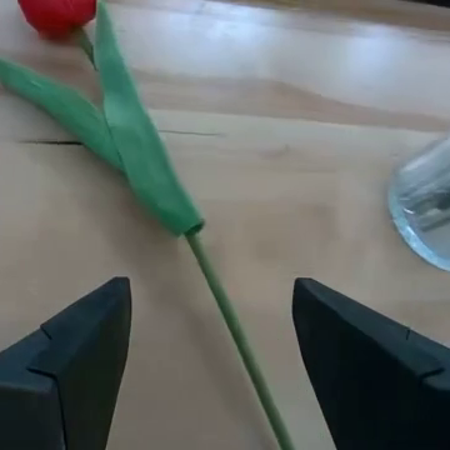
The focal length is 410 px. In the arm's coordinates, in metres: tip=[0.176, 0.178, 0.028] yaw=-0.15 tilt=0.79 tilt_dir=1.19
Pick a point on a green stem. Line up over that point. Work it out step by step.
Green stem: pixel (218, 289)
Spot straight below the gripper: (180, 327)
Error right in the picture ≈ 0.012 m
Error up in the picture ≈ 0.013 m
Picture right, in the arm's axes = (cos(yaw), sin(yaw)) = (cos(-0.15), sin(-0.15)) = (0.989, -0.149)
Picture up, in the arm's axes = (-sin(yaw), cos(yaw)) = (0.149, 0.989)
Move = error right * picture right + error up * picture up = 0.012 * (0.989, -0.149) + 0.013 * (0.149, 0.989) = (0.014, 0.011) m
Goal = tip + move = (0.176, 0.178) + (0.014, 0.011) = (0.190, 0.189) m
Distance to move = sqrt(0.014^2 + 0.011^2) = 0.018 m
Lined up before the move (within 0.02 m)? 0.018 < 0.02, so yes
